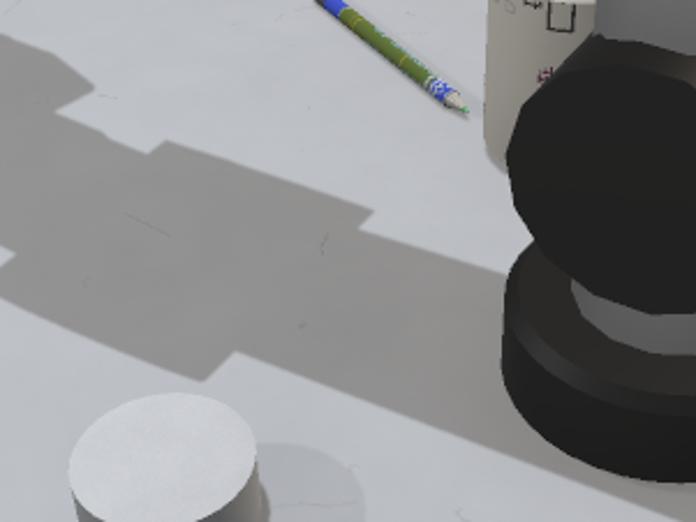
which farther the cap near (165, 486) or the pen near (389, 49) ... pen
camera range to the surface at (609, 456) (cm) ... 38.3
camera range to the surface at (276, 495) (cm) ... 38.9
sensor-to-surface at (165, 356) distance (cm) ... 43.7
farther object (the surface at (623, 56) | the surface at (188, 440)) ... surface at (188, 440)
depth at the surface at (75, 483) (cm) ... 36.7
the surface at (167, 412) distance from viewpoint (cm) ... 38.8
